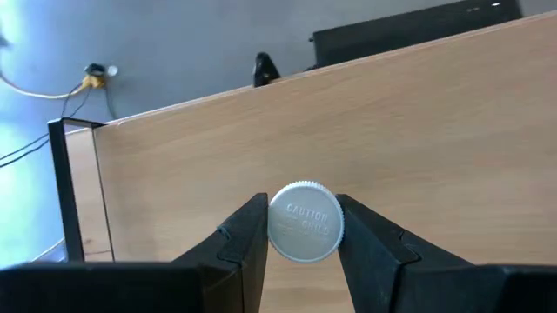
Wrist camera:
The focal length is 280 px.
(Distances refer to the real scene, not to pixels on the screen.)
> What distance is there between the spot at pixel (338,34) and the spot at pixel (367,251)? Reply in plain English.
Best guess: 68.2 centimeters.
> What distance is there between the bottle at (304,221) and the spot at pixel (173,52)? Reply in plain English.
Best guess: 133.3 centimeters.
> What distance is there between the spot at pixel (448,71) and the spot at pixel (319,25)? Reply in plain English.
Best guess: 107.4 centimeters.
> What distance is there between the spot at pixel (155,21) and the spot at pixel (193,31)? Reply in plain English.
Best guess: 20.4 centimeters.
